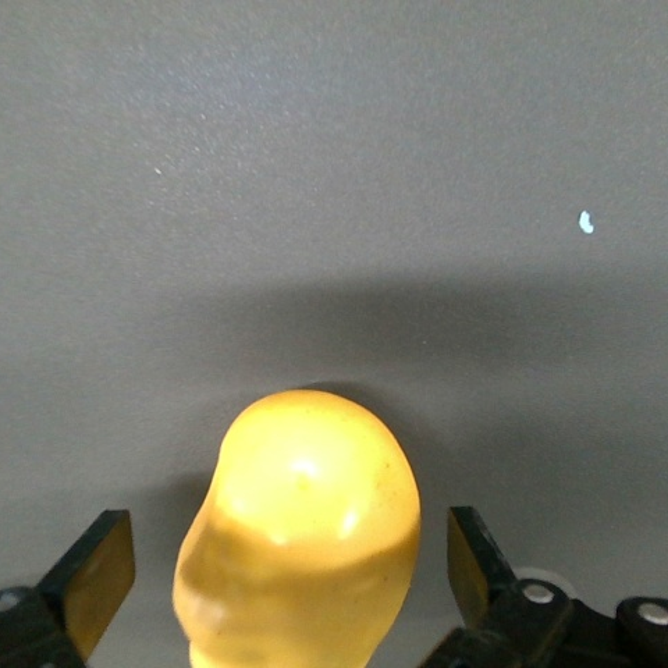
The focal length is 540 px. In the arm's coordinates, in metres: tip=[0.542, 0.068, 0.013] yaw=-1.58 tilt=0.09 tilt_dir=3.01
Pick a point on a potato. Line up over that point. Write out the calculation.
Potato: at (301, 535)
Where the gripper would land: (291, 543)
Gap right in the picture ≈ 0.005 m
Gap up in the picture ≈ 0.020 m
Picture right, in the arm's axes = (cos(yaw), sin(yaw)) = (cos(-1.58), sin(-1.58)) = (-0.009, -1.000)
Picture up, in the arm's axes = (-sin(yaw), cos(yaw)) = (1.000, -0.009)
Move = gap right · picture right + gap up · picture up = 0.005 · (-0.009, -1.000) + 0.020 · (1.000, -0.009) = (0.020, -0.005) m
Goal = tip + move = (0.542, 0.068) + (0.020, -0.005) = (0.562, 0.063) m
Distance to move = √(0.020² + (-0.005)²) = 0.021 m
Lined up before moving (within 0.02 m)? 0.021 ≥ 0.02, so no
